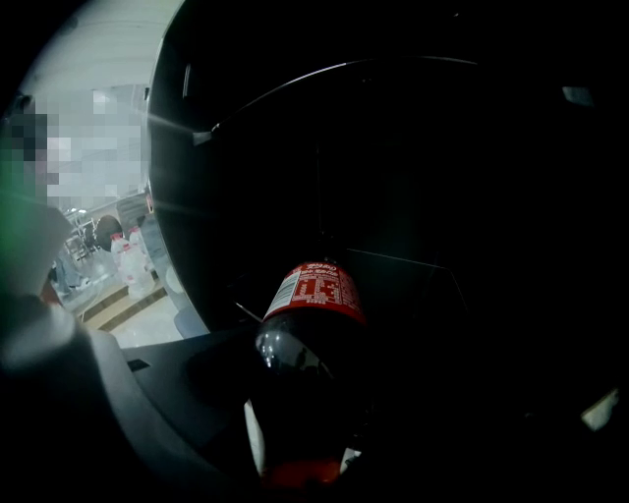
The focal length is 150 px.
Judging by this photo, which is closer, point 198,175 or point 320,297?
point 320,297

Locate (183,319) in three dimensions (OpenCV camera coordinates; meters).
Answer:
(-0.478, 0.244, 0.402)

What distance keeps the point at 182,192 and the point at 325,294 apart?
0.585 ft

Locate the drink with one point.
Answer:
(307,338)

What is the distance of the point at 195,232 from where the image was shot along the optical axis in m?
0.144

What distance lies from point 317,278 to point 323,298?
0.018 m

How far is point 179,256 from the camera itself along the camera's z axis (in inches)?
5.29

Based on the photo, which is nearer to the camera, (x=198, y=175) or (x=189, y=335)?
(x=198, y=175)

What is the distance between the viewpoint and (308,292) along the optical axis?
10.3 centimetres

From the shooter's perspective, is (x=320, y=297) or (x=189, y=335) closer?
(x=320, y=297)

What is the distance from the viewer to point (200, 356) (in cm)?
6.2

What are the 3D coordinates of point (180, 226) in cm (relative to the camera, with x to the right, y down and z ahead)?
(-14.9, -2.8, 12.9)

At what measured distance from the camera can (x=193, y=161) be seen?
11.9cm

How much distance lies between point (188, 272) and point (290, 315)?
0.149 metres

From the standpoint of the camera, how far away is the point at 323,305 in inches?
3.76

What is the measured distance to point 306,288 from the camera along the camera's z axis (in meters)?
0.105

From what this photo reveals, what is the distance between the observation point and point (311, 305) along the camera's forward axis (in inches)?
3.71
